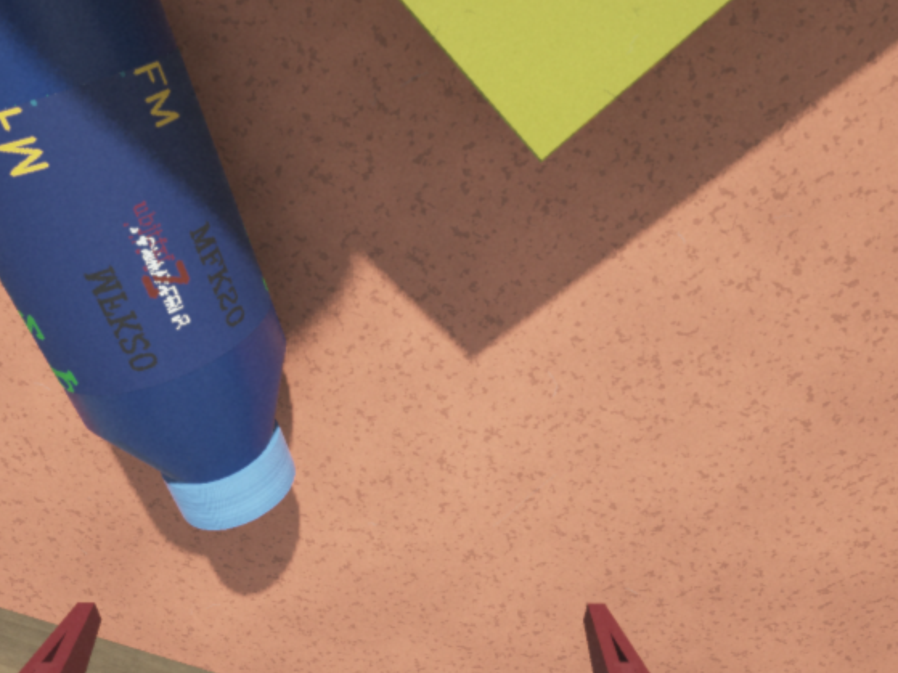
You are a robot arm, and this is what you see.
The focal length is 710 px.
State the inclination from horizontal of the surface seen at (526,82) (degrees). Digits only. 0
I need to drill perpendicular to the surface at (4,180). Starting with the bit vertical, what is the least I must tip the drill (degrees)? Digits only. 0
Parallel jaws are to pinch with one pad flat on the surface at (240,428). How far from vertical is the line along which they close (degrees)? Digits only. 52
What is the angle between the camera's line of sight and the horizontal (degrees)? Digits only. 59
